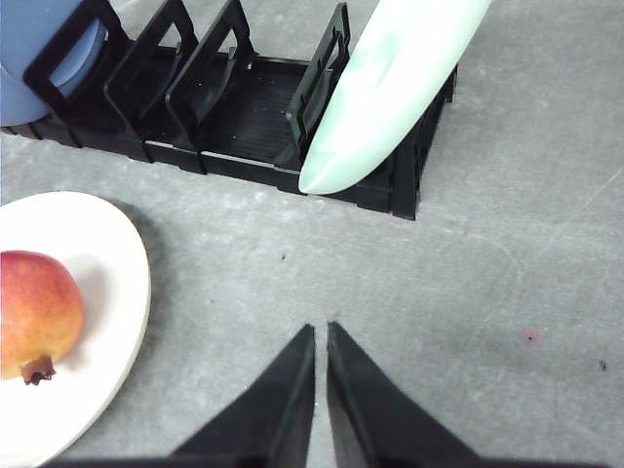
(1) Estimate depth: the white plate at pixel x=112, y=283. Measure in cm. Answer in JSON.
Solution: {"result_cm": 31.7}
(2) Where along the depth axis is the spot at x=486, y=108, counting from the camera? Measure in cm. Answer in JSON.
Solution: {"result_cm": 32.4}
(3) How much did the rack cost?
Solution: The photo can't show that.
(4) Can you tell if the spot at x=236, y=310 is more than 10 cm away from the camera? Answer in JSON.
Solution: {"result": true}
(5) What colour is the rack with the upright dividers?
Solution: The rack is black.
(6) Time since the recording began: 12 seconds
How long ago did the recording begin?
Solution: The recording began 12 seconds ago.
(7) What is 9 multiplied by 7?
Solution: 9 multiplied by 7 is 63.
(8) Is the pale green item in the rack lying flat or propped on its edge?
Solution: It is propped on its edge in the rack.
